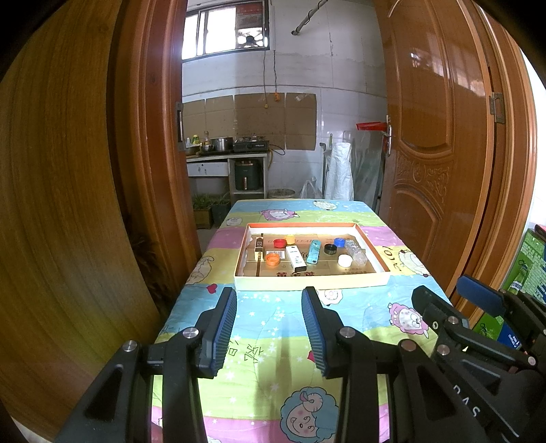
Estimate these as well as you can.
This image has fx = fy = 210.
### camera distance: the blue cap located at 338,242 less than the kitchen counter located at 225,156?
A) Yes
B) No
A

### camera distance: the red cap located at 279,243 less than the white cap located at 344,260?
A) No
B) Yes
A

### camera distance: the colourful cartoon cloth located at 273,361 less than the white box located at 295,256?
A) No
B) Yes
B

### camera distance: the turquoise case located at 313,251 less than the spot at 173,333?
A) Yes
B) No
B

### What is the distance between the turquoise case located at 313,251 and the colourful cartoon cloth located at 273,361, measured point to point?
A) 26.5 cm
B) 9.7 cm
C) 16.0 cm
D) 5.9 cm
A

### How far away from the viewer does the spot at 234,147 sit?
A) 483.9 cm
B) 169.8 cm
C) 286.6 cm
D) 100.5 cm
B

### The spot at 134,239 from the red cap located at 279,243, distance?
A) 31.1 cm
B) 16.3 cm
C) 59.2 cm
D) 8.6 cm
A

